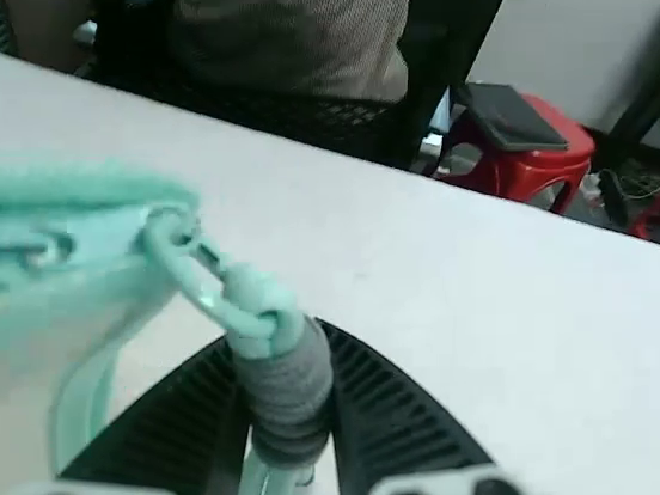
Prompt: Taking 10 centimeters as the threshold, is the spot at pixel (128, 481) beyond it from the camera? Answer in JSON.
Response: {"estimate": false}

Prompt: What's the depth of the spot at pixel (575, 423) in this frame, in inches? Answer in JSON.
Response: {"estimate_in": 12.7}

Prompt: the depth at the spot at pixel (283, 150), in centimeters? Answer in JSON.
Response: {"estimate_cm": 43.5}

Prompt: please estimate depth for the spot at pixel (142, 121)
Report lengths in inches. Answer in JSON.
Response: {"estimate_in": 16.3}

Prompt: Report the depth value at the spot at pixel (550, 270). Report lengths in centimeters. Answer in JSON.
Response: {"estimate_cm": 41.4}

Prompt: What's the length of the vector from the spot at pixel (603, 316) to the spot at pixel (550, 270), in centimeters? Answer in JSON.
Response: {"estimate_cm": 4.8}

